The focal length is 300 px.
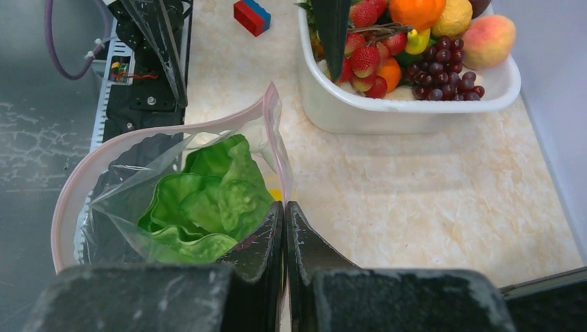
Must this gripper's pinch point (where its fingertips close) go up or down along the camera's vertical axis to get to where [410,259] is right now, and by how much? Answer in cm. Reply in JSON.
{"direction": "down", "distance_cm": 12.8}

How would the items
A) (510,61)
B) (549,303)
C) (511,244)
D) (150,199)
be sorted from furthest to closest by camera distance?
(511,244) → (510,61) → (549,303) → (150,199)

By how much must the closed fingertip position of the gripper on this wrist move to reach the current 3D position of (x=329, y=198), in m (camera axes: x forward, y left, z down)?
(0.345, -0.063, 0.029)

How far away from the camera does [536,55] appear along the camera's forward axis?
65.2 cm

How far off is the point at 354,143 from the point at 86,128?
0.436 metres

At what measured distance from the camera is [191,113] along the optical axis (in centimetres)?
50.5

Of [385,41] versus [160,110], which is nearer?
[385,41]

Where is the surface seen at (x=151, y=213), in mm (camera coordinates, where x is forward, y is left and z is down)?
(197, 94, 30)

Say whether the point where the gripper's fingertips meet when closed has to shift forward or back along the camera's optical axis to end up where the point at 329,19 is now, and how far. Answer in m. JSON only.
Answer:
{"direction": "forward", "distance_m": 0.023}

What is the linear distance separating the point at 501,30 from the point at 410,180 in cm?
26.6

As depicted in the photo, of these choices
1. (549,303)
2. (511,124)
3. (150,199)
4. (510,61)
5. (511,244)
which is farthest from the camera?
(511,124)

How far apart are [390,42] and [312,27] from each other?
11.4 cm

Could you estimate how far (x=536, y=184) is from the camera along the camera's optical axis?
58.0 cm

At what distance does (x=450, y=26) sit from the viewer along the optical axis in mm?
457

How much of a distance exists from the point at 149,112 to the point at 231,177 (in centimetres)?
36.3

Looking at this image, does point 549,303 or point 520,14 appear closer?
point 549,303

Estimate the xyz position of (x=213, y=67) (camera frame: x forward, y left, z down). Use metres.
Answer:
(0.543, 0.146, -0.183)

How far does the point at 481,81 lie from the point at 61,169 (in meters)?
0.674

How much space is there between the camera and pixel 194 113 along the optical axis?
0.506 meters

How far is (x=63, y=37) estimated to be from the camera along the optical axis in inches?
19.89

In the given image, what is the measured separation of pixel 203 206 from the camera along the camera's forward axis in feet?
0.663

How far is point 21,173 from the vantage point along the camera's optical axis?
41.9 centimetres

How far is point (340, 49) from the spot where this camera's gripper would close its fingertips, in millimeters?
100

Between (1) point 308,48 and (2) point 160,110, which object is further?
(2) point 160,110

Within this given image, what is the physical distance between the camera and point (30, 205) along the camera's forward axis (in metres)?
0.408

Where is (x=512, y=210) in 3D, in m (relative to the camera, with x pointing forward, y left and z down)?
(0.549, -0.406, 0.079)

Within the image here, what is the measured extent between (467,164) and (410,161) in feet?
0.391
